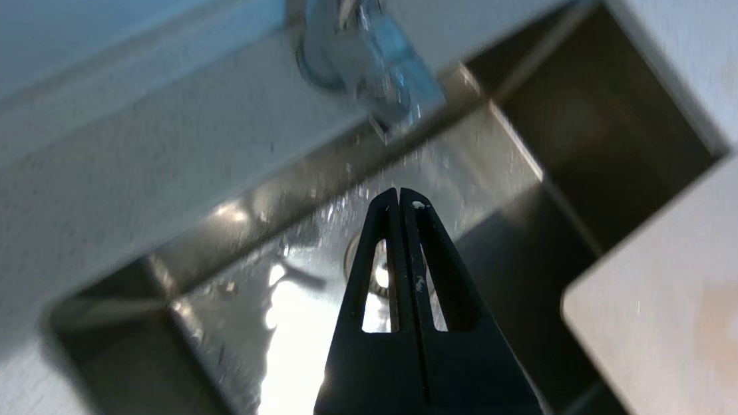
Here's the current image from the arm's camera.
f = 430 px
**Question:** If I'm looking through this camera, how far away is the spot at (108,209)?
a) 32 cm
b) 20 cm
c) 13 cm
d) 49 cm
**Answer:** a)

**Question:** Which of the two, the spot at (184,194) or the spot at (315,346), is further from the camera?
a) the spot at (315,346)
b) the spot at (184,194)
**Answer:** a)

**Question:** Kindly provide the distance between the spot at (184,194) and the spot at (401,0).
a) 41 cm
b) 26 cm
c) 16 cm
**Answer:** b)

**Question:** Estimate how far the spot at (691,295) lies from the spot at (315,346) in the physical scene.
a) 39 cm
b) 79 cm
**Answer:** a)

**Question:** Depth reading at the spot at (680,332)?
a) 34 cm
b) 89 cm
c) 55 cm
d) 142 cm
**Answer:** a)

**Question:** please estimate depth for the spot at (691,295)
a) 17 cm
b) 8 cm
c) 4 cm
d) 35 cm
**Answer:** d)

